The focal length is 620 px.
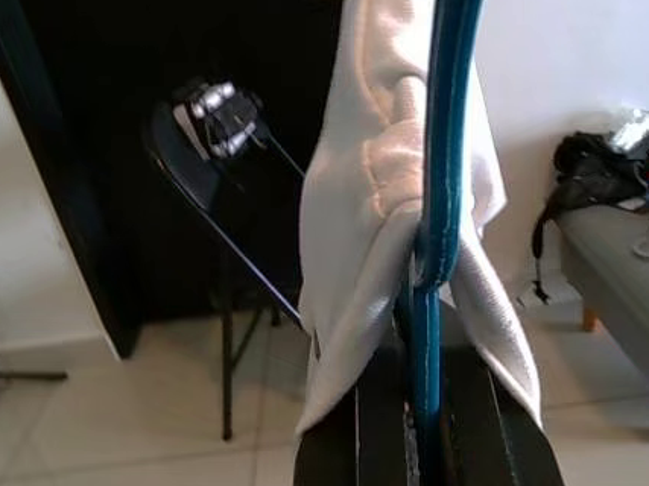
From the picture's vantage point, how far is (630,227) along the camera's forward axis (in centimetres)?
102.2

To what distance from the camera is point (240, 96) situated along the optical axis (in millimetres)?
1086

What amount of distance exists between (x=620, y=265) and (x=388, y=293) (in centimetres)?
101.2

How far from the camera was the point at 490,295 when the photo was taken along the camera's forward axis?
0.263 feet

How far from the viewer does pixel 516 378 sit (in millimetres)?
76

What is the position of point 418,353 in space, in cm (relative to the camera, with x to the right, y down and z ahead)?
(1.2, 1.4, 7.5)

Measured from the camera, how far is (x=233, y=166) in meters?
1.148

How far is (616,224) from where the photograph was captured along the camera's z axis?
1043 millimetres

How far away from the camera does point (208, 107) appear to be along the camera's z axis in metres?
1.016

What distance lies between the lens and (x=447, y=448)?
0.222ft

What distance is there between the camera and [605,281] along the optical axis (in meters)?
1.012

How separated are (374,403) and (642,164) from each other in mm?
1192

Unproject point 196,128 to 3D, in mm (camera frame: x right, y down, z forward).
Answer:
(-207, -188, 998)

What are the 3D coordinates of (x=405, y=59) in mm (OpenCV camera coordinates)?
(18, -39, 128)
